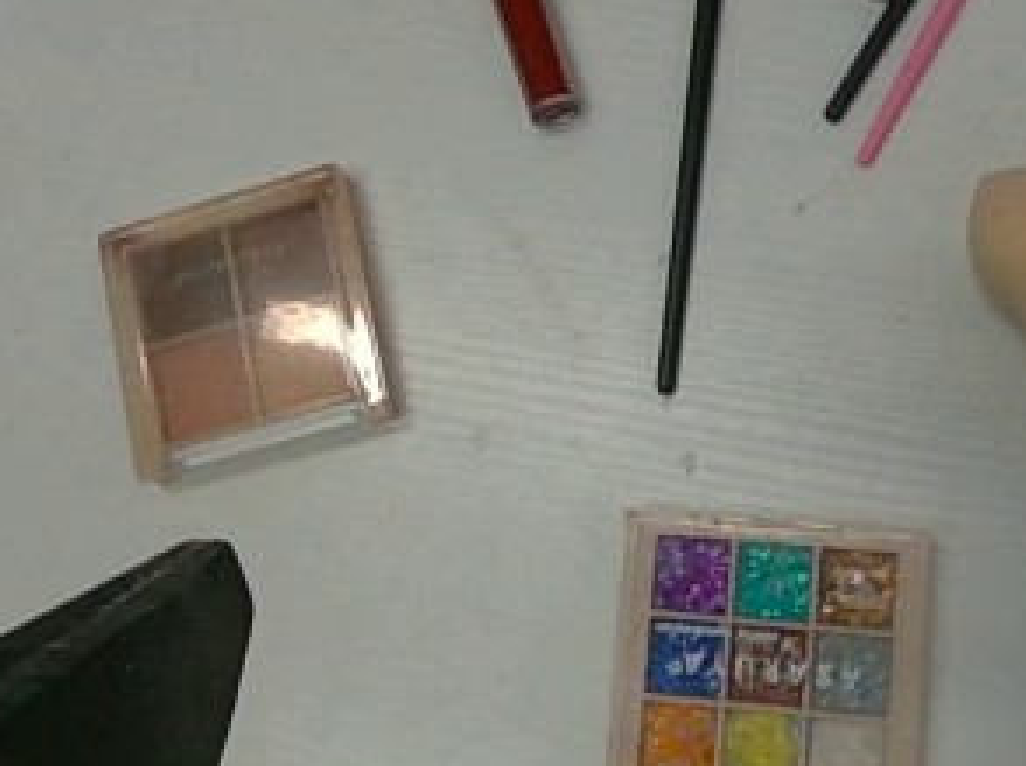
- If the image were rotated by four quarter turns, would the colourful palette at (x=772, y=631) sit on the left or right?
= right
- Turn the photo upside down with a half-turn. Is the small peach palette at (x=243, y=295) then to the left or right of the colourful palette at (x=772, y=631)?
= right
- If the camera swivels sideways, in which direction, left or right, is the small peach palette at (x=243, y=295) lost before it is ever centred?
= right
